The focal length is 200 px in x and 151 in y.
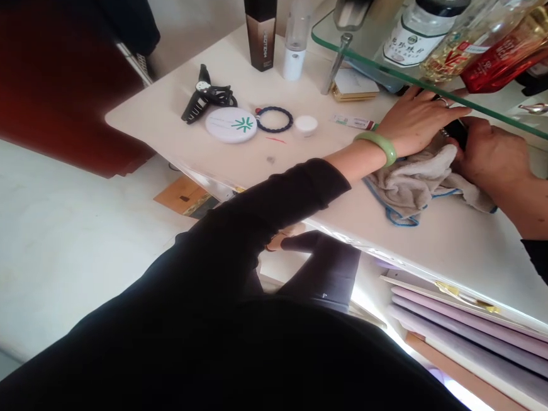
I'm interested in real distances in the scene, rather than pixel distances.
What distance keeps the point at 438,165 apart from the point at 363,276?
948 mm

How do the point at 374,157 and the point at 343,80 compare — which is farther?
the point at 343,80

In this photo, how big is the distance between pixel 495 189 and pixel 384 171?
0.475ft

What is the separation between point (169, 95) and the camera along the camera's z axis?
0.314 m

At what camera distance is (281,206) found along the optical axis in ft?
0.750

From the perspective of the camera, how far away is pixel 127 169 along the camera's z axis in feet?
3.233

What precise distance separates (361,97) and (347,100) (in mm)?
23

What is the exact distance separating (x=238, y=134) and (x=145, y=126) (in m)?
0.146

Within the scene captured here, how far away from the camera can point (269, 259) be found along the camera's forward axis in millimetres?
934

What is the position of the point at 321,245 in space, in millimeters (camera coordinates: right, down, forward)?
(143, 156, 578)

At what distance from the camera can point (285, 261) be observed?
93.6 cm

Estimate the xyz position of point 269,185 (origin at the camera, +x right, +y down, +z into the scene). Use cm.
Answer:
(-0.4, -3.0, 22.0)

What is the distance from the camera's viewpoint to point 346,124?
315 millimetres

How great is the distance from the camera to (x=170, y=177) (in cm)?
112.9

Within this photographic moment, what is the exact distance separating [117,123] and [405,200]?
0.455 meters

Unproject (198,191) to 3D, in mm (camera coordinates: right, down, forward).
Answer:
(-301, -73, 802)

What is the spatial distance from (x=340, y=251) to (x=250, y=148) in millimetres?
431

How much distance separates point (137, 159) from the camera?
3.416 feet

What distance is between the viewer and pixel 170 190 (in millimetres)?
794
